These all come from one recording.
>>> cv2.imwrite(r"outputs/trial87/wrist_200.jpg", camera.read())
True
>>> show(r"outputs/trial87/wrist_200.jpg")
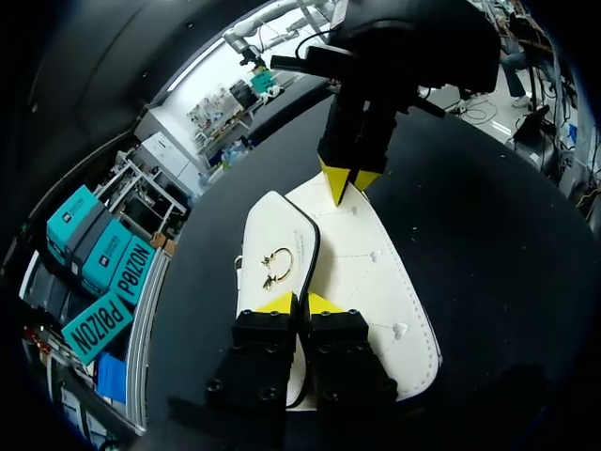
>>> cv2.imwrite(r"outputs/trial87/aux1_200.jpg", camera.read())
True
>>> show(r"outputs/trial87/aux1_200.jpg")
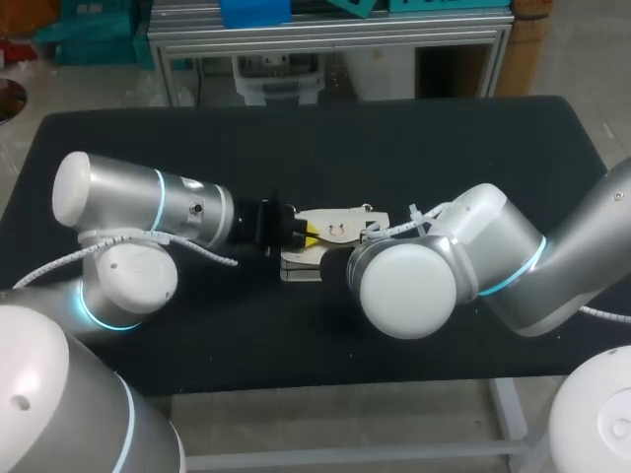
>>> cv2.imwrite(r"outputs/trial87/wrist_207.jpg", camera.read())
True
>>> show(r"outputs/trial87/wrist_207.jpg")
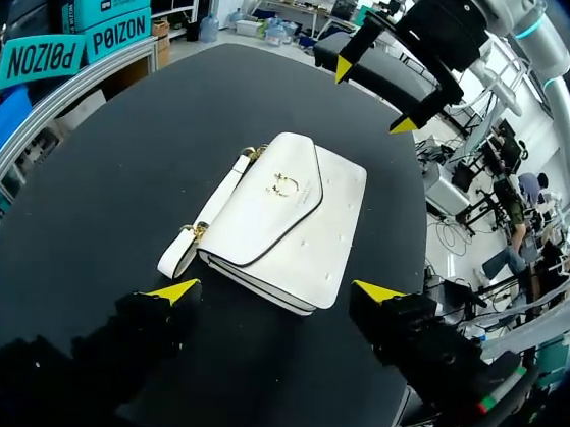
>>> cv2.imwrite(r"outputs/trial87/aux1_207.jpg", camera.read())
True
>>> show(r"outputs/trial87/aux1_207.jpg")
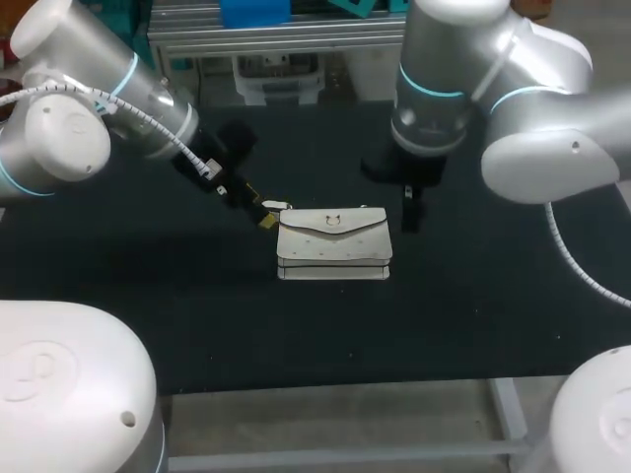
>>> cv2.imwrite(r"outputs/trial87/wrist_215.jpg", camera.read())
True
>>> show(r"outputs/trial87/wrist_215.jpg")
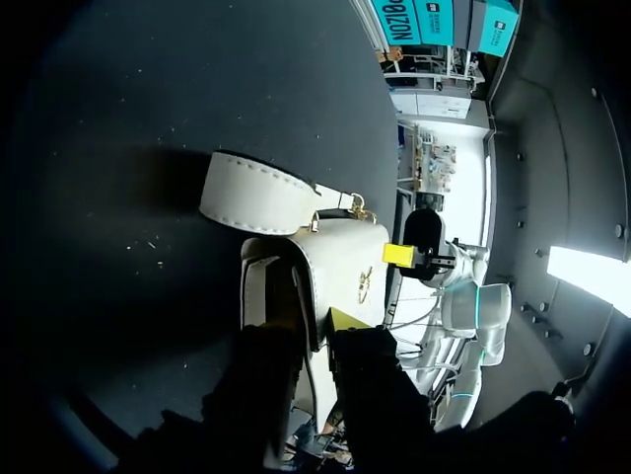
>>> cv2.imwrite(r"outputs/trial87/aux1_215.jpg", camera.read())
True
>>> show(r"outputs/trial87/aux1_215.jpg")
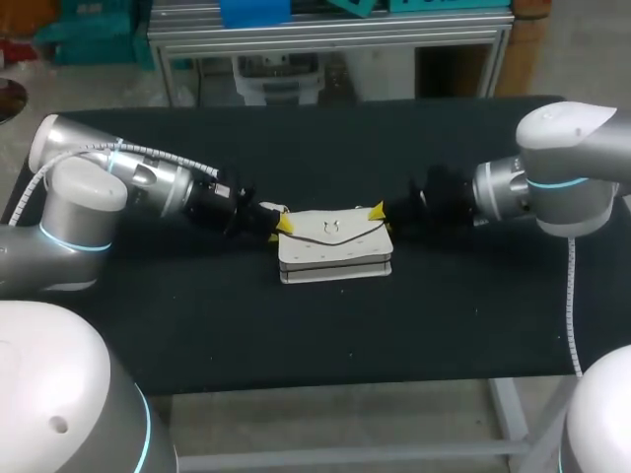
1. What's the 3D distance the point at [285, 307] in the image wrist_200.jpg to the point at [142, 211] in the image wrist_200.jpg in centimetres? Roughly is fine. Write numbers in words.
three hundred ninety-five centimetres
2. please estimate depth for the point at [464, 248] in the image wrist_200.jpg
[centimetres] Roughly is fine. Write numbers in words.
eleven centimetres
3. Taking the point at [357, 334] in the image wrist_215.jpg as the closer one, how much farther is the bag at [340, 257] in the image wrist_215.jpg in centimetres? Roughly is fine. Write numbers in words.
five centimetres
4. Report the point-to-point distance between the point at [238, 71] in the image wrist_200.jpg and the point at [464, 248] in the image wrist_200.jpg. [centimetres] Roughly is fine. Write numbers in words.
five hundred fifty-two centimetres
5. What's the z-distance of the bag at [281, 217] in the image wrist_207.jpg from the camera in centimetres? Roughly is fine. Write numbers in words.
twenty-two centimetres
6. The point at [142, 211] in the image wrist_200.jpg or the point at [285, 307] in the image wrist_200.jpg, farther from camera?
the point at [142, 211] in the image wrist_200.jpg
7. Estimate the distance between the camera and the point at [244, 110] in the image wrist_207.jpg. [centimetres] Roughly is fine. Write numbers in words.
thirty-eight centimetres
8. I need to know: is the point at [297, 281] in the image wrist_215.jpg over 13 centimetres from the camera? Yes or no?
no
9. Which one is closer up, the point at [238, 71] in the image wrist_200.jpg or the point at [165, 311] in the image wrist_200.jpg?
the point at [165, 311] in the image wrist_200.jpg
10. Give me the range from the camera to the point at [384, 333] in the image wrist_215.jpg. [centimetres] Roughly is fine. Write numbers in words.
eight centimetres
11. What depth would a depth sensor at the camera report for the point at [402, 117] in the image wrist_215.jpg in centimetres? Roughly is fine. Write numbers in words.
three hundred sixty-five centimetres
